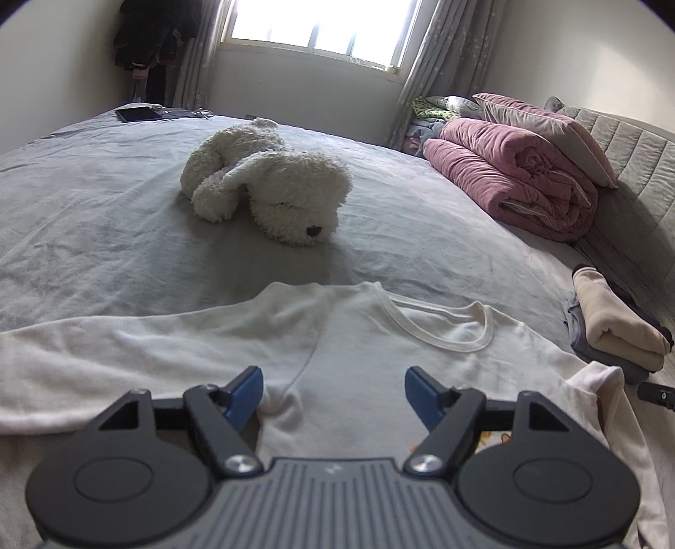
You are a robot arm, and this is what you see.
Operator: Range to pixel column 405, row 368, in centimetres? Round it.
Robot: 26
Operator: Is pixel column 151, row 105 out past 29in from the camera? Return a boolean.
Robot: True
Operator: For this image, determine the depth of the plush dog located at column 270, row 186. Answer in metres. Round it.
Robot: 0.35
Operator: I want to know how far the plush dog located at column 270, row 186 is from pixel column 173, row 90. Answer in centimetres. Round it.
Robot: 238
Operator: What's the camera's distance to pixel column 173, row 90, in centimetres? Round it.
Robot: 182
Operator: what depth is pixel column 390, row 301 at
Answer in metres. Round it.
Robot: 0.32
